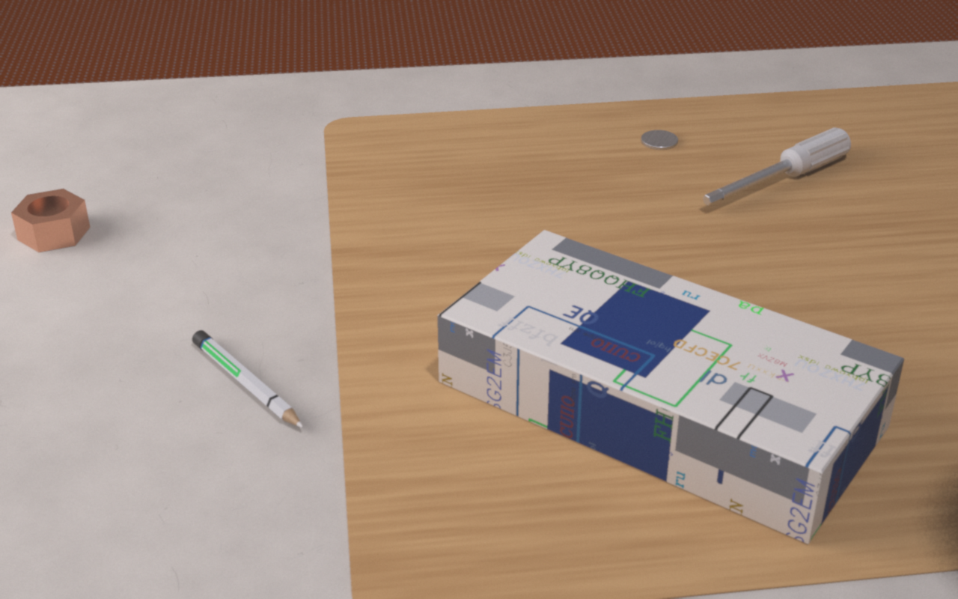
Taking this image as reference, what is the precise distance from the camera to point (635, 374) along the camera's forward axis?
0.528 m

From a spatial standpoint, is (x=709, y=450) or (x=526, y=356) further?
(x=526, y=356)

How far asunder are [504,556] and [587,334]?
0.104 meters

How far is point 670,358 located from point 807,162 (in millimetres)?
239

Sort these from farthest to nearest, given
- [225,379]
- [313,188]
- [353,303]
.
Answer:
[313,188], [353,303], [225,379]

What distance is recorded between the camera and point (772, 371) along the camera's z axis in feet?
1.735

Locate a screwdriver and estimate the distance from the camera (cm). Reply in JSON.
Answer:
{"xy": [792, 162], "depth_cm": 72.6}

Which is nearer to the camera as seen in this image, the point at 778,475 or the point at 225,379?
the point at 778,475

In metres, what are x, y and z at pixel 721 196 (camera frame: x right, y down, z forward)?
(0.128, -0.055, 0.699)

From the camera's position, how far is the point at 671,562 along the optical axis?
494 mm

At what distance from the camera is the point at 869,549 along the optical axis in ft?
1.638

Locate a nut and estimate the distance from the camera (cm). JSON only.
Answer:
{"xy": [51, 220], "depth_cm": 66.8}

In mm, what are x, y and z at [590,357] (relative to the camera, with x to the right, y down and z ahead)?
(46, 24, 537)

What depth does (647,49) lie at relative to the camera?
98.60 inches

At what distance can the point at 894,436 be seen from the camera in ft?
1.815

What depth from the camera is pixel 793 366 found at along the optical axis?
0.532 metres

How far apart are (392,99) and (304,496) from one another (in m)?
0.356

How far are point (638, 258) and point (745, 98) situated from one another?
20.1cm

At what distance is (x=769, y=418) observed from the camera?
50.5cm
